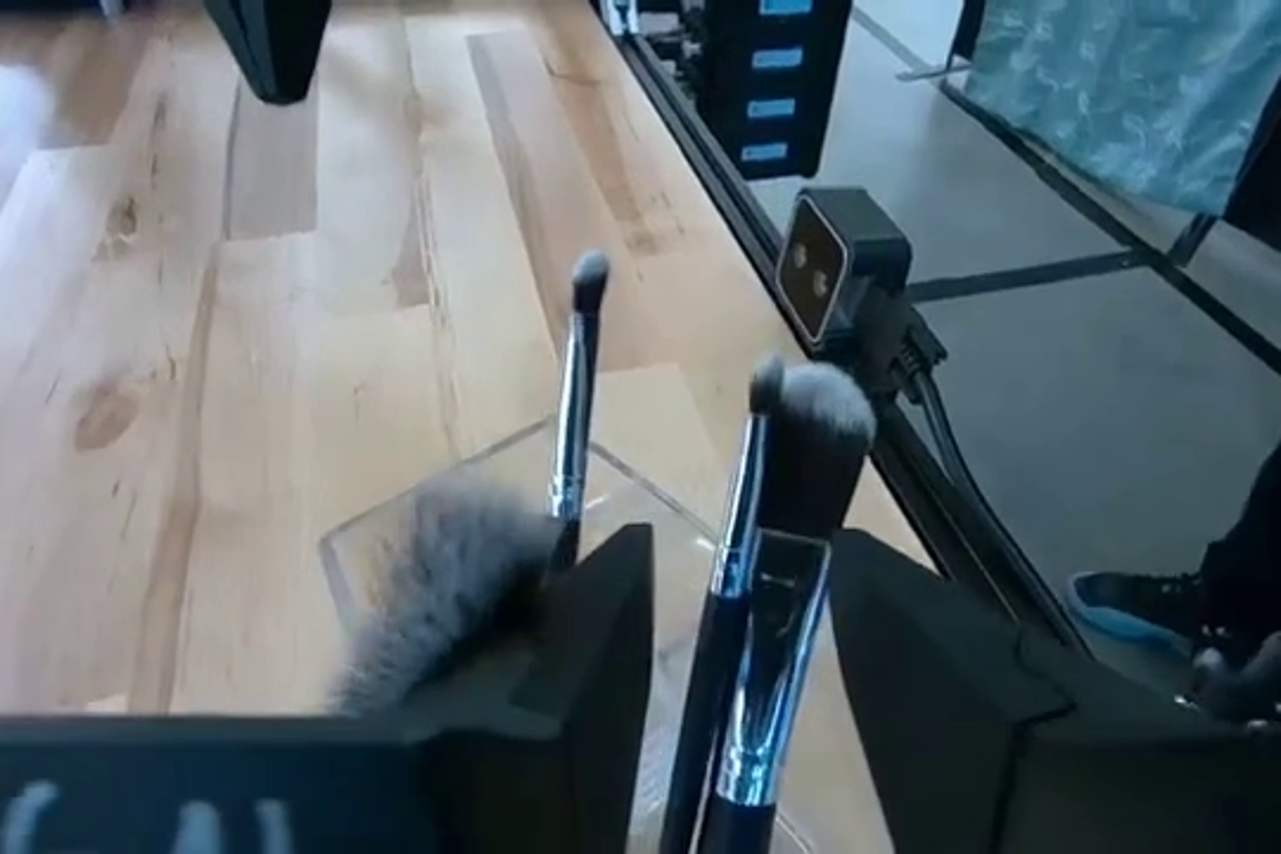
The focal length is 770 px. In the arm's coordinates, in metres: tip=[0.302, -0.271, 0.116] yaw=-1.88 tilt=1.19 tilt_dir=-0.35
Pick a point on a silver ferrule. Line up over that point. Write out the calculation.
Silver ferrule: pixel (767, 672)
Spot straight below the gripper: (757, 566)
Offset right in the picture ≈ 0.003 m
Offset up in the picture ≈ -0.010 m
Picture right, in the arm's axes = (cos(yaw), sin(yaw)) = (cos(-1.88), sin(-1.88)) = (-0.304, -0.953)
Picture up, in the arm's axes = (-sin(yaw), cos(yaw)) = (0.953, -0.304)
Move = offset right × picture right + offset up × picture up = 0.003 × (-0.304, -0.953) + (-0.010) × (0.953, -0.304) = (-0.010, 0.000) m
New position = tip + move = (0.302, -0.271) + (-0.010, 0.000) = (0.292, -0.271) m
Distance to move = √((-0.010)² + 0.000²) = 0.010 m
Lined up already (within 0.02 m)? 0.010 < 0.02, so yes
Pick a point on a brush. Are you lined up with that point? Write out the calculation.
Brush: pixel (482, 537)
Spot straight below the gripper: (757, 566)
Offset right in the picture ≈ -0.031 m
Offset up in the picture ≈ -0.024 m, after correcting for the viewing angle (in raw pixels, the point is above the landing spot)
Picture right, in the arm's axes = (cos(yaw), sin(yaw)) = (cos(-1.88), sin(-1.88)) = (-0.304, -0.953)
Picture up, in the arm's axes = (-sin(yaw), cos(yaw)) = (0.953, -0.304)
Move = offset right × picture right + offset up × picture up = -0.031 × (-0.304, -0.953) + (-0.024) × (0.953, -0.304) = (-0.013, 0.037) m
New position = tip + move = (0.302, -0.271) + (-0.013, 0.037) = (0.289, -0.234) m
Distance to move = √((-0.013)² + 0.037²) = 0.039 m
Lined up (within 0.02 m)? 0.039 ≥ 0.02, so no
